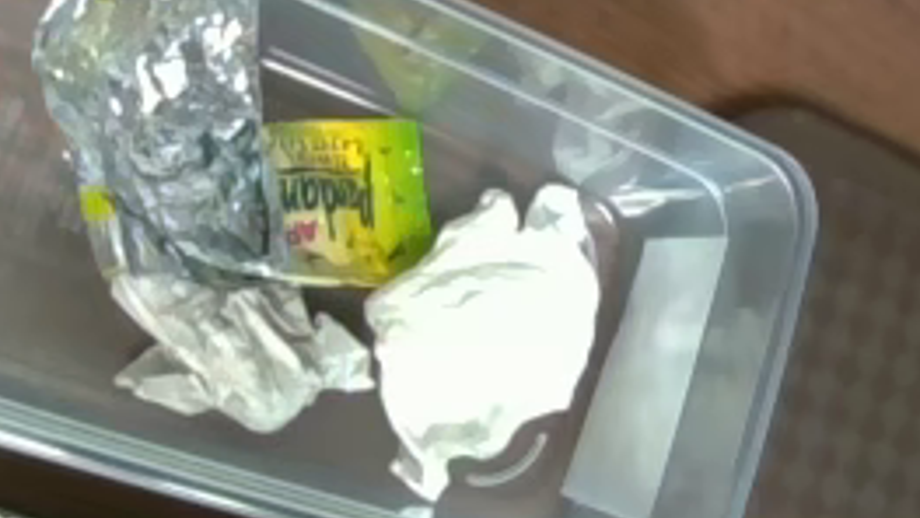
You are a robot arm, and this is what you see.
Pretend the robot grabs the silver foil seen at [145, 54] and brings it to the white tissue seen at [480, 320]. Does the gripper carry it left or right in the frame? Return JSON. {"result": "right"}
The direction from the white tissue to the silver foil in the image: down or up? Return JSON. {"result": "up"}
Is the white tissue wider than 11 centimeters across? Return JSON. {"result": false}
